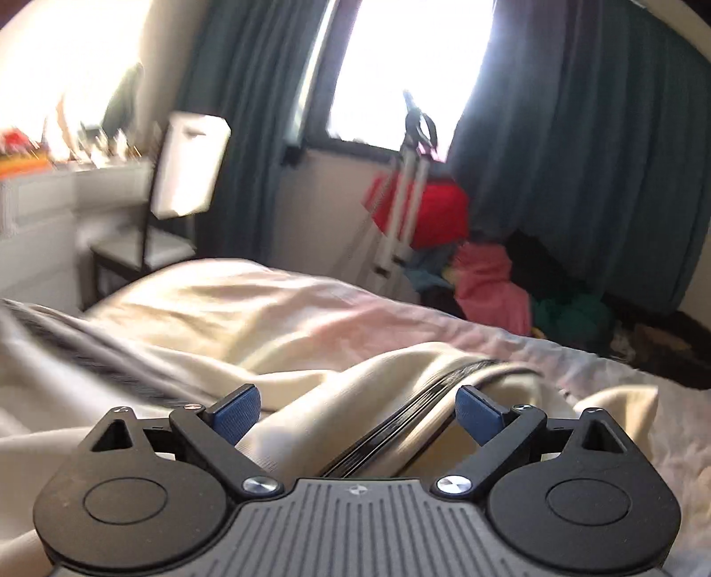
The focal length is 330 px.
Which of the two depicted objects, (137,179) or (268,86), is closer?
(137,179)

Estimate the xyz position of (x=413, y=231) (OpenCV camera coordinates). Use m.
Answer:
(0.193, -0.289, 1.192)

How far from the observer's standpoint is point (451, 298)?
118.8 cm

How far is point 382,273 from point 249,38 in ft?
4.899

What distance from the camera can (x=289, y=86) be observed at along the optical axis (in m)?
1.352

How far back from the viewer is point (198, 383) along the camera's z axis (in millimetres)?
255

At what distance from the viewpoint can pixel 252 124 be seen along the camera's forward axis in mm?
1438

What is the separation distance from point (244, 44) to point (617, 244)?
83.45 inches

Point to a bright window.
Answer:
(409, 67)

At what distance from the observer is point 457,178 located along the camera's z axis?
4.311ft

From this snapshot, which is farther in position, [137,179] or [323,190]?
[323,190]

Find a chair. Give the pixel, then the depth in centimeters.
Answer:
(147, 249), 100.3 centimeters

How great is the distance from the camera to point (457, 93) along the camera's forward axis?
1266 mm

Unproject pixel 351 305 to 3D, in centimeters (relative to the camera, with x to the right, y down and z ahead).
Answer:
(-1.2, -0.7, 45.2)

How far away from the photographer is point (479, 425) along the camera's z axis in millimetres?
115

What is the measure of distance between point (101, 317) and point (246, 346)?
206mm

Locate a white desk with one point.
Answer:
(53, 200)

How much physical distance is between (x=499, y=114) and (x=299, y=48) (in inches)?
40.51

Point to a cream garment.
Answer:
(249, 320)

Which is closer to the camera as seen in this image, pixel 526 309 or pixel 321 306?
pixel 321 306

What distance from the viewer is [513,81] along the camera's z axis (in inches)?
42.74
